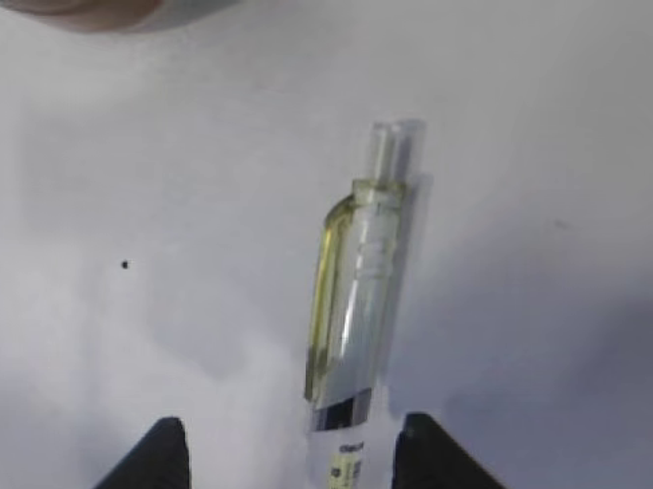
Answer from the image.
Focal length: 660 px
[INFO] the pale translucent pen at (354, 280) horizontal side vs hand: right
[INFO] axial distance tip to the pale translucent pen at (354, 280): 0.02 m
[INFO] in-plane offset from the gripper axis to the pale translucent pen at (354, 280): right 0.01 m; up 0.02 m
